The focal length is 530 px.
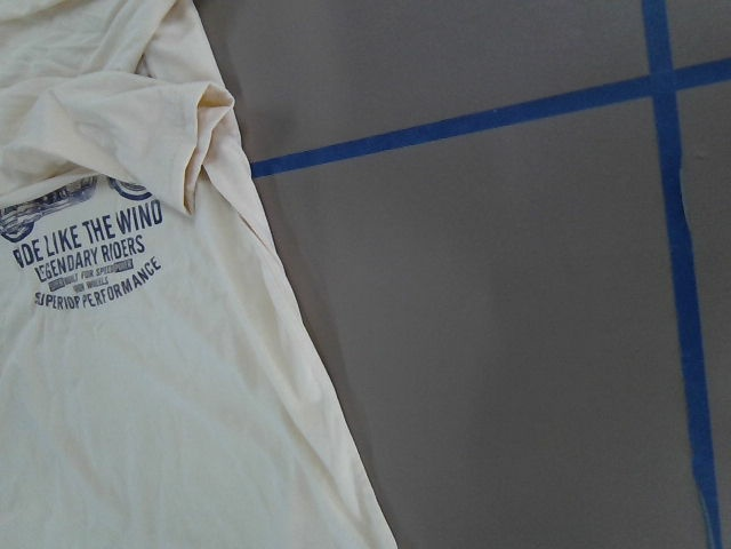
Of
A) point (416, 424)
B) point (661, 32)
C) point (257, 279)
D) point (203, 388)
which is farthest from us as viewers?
point (203, 388)

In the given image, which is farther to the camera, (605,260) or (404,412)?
(404,412)

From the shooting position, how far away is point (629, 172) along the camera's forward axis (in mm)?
260

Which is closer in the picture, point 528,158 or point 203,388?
point 528,158

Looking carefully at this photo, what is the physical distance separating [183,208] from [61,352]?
0.167 metres

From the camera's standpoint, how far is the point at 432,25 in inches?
11.36

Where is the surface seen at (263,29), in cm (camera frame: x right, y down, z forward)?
(-6.4, -15.0, 32.6)

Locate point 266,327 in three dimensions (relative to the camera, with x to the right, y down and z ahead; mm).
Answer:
(-62, 34, 329)

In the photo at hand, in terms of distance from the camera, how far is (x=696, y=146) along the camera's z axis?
0.249 meters

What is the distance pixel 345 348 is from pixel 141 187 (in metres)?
0.186

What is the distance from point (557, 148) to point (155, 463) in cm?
33.9

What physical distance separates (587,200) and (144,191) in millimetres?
287

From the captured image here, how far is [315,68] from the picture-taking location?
315 mm

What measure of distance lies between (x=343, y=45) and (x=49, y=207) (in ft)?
0.852

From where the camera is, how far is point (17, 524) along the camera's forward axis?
443 mm

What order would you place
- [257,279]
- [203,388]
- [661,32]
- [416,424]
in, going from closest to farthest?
[661,32] → [416,424] → [257,279] → [203,388]

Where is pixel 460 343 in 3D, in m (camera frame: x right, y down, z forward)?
(0.053, 0.040, 0.297)

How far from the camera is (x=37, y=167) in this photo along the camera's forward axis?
0.383m

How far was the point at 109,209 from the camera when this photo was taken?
381mm

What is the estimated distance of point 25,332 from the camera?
42.1 centimetres

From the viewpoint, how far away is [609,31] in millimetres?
258

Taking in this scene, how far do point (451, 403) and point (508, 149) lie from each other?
14.4cm
